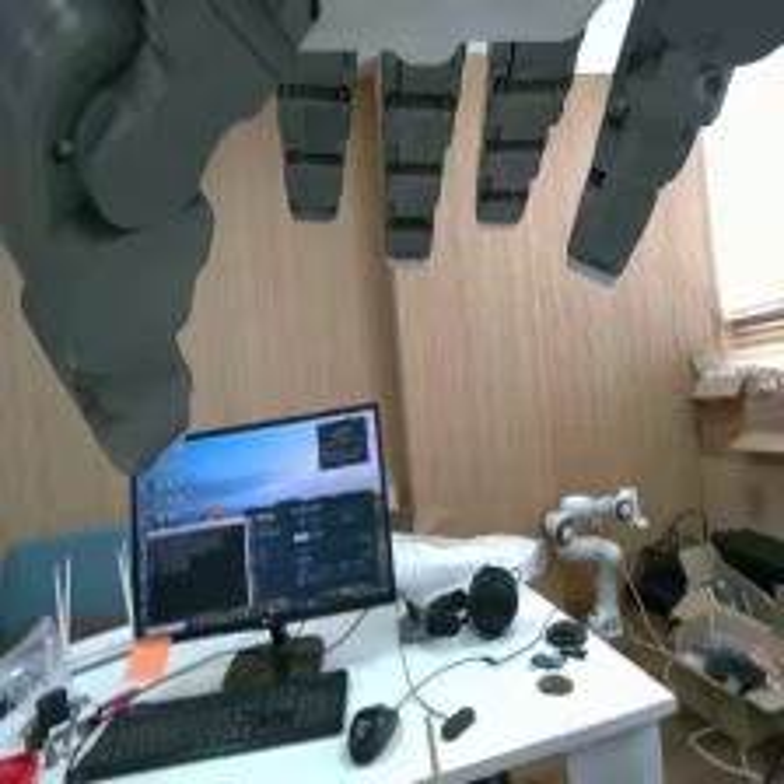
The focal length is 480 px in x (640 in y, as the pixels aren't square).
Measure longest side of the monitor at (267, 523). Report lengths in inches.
20.8
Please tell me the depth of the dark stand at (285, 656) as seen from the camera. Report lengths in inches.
39.8
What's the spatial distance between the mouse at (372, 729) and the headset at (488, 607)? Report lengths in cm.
36.0
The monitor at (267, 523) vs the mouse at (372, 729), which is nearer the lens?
mouse
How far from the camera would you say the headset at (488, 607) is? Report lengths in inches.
39.4
